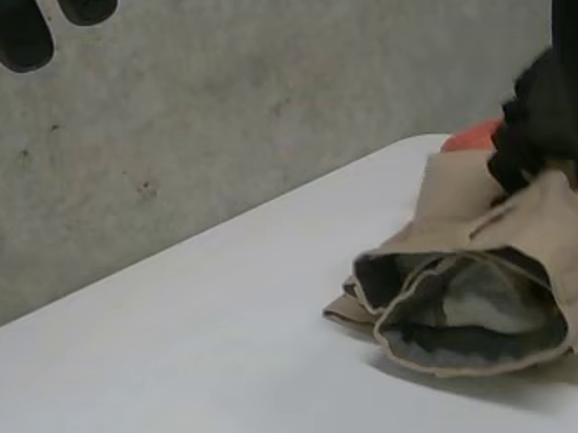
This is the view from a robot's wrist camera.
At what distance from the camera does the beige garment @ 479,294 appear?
Looks like 17.1 inches.
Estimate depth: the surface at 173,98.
About 30.0 inches from the camera.
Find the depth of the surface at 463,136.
Roughly 28.2 inches.
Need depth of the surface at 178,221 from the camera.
The depth is 31.0 inches.
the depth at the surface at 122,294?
26.7 inches, roughly.
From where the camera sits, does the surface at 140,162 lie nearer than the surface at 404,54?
yes
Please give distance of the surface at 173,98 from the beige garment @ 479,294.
It comes to 17.7 inches.
